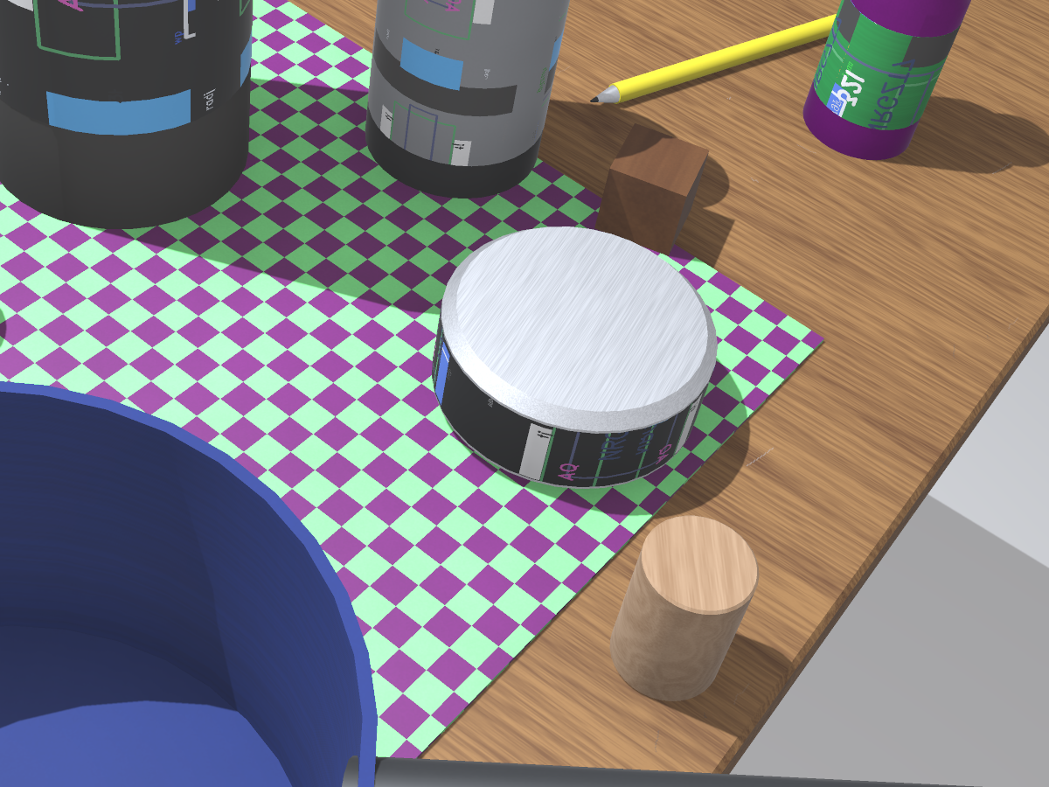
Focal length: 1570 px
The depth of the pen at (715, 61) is 62.1cm.
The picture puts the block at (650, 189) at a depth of 53.2cm.
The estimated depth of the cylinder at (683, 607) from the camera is 40.0cm.
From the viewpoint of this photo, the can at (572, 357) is 46.2cm away.
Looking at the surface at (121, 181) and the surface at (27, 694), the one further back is the surface at (121, 181).
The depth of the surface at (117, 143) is 49.1cm.
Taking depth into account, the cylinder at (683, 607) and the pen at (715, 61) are 29.1cm apart.
